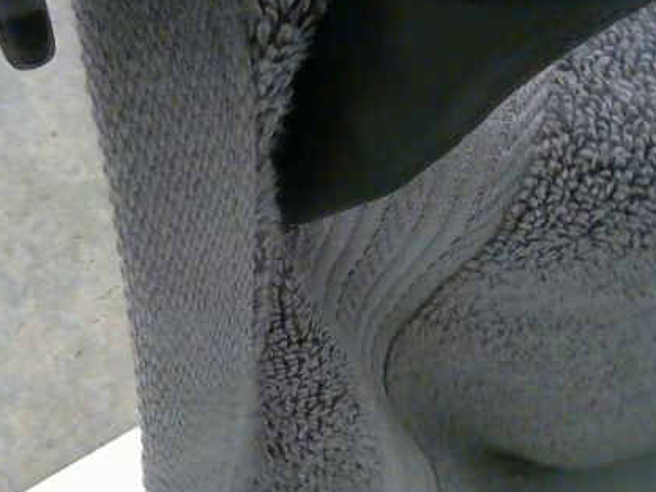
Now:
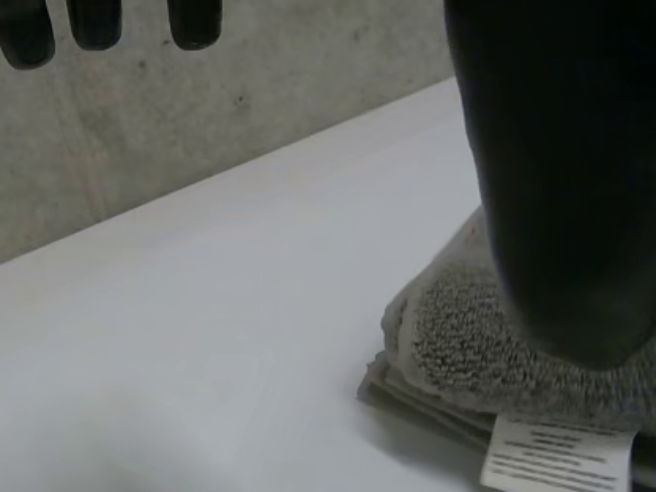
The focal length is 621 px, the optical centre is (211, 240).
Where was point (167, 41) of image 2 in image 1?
hidden
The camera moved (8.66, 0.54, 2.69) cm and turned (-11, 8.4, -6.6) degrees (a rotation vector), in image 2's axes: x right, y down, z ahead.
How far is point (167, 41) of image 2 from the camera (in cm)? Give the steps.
Match in image 1: hidden, so can't triangulate
Estimated depth: about 71.2 cm
